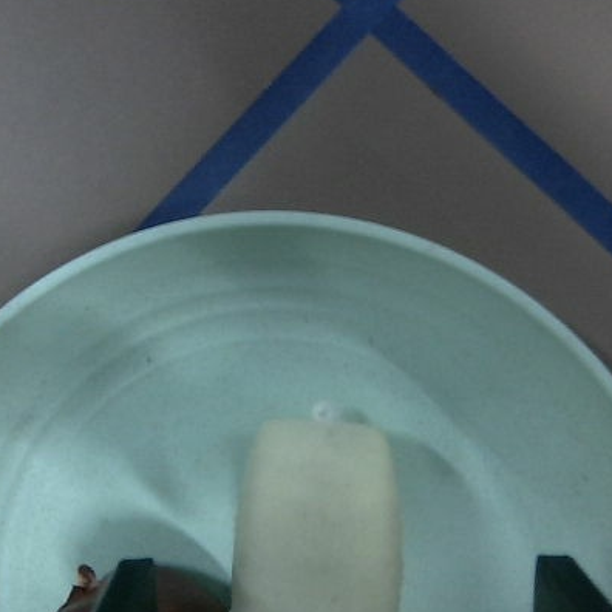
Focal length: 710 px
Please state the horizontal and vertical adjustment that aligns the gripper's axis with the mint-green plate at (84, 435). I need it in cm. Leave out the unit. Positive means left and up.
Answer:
(6.6, 2.5)
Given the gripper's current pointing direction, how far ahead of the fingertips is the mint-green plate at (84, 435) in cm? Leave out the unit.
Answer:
3.2
